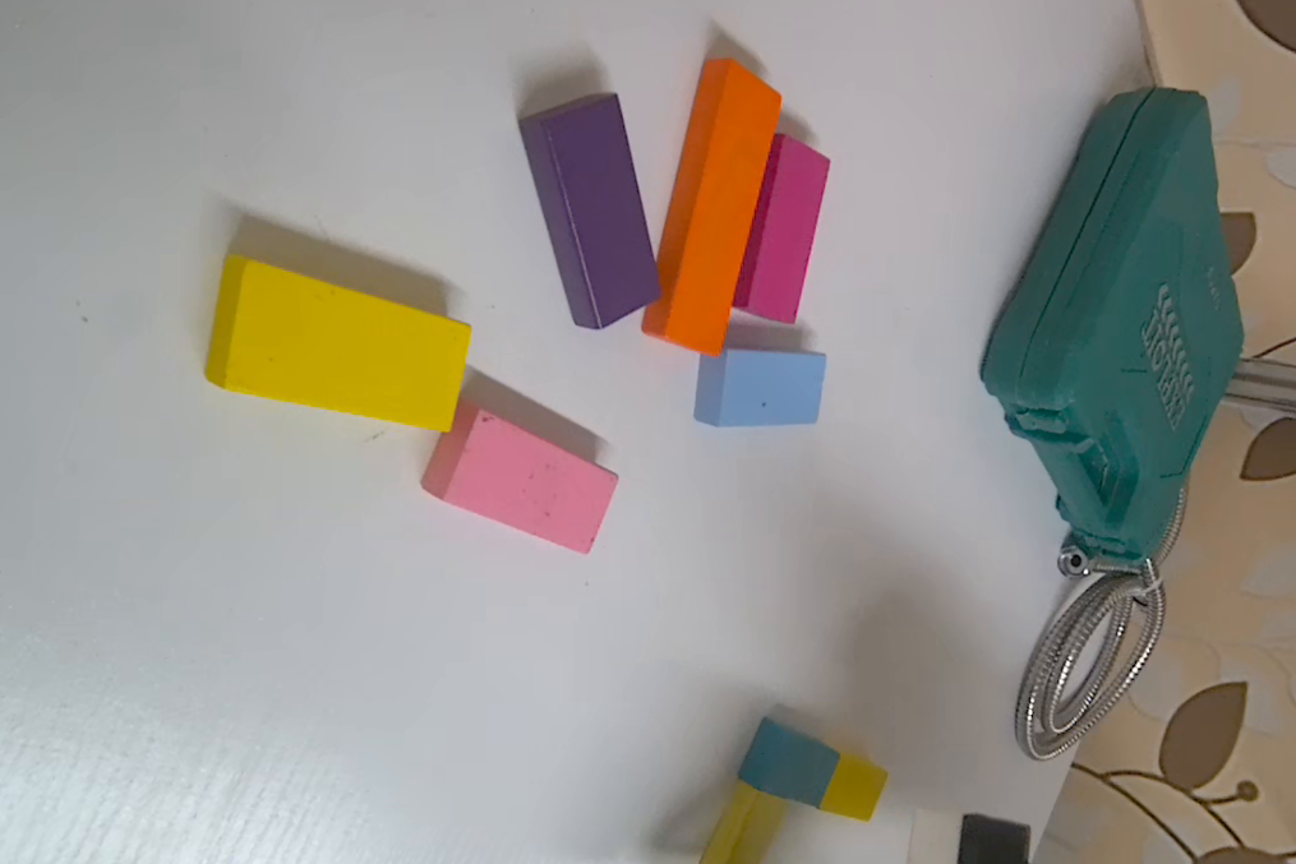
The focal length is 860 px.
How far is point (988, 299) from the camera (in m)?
0.462
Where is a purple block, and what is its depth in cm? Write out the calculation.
Pixel: (582, 165)
Opposite edges: (546, 223), (641, 201)
Span in the image = sqrt((641 - 546)**2 + (223 - 201)**2) = 98 px
Actual span ~ 3.1 cm
Depth = focal length * actual span / span in the image = 860 * 3.1 / 98 = 27.2 cm
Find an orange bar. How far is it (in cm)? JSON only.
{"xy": [736, 118], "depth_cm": 29.0}
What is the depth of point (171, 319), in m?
0.203
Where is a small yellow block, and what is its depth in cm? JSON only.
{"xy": [318, 346], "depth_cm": 21.5}
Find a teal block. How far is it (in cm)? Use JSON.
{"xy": [787, 766], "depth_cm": 41.4}
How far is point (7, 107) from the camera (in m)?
0.174
